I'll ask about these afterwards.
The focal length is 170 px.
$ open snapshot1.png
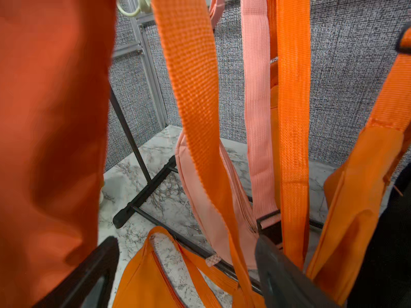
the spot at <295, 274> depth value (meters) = 0.074
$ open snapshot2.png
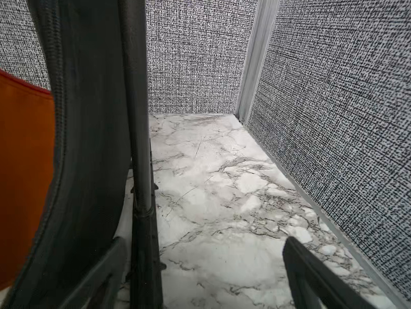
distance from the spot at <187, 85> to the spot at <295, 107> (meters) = 0.281
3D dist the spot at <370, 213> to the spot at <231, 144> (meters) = 0.250
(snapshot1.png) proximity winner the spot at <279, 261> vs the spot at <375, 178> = spot at <279, 261>
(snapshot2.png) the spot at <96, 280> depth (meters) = 0.069
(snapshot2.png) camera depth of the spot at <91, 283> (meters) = 0.067
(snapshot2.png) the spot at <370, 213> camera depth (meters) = 0.256
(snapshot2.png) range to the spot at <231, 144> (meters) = 0.387
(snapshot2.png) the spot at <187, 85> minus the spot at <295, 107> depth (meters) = 0.103
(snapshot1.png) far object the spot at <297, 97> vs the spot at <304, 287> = spot at <297, 97>
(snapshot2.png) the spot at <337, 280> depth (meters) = 0.067
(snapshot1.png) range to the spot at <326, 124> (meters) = 0.567
